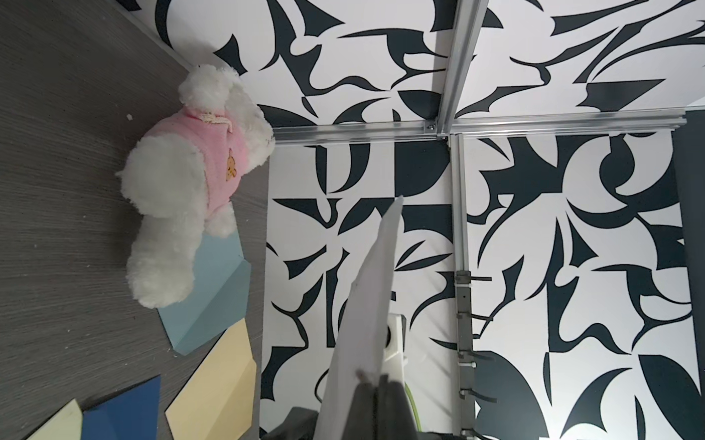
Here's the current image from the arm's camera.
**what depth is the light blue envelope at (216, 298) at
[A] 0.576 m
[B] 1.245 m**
A

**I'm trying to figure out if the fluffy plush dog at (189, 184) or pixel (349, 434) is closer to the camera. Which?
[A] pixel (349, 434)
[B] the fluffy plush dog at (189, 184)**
A

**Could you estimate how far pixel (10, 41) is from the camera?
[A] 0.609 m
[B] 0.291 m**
B

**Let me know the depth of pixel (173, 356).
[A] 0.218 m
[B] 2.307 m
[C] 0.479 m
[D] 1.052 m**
C

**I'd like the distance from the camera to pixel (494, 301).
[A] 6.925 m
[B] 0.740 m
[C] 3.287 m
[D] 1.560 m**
B

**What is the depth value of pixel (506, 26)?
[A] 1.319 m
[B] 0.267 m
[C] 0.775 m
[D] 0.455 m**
D

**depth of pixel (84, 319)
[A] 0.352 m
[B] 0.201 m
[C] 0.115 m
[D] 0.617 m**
A

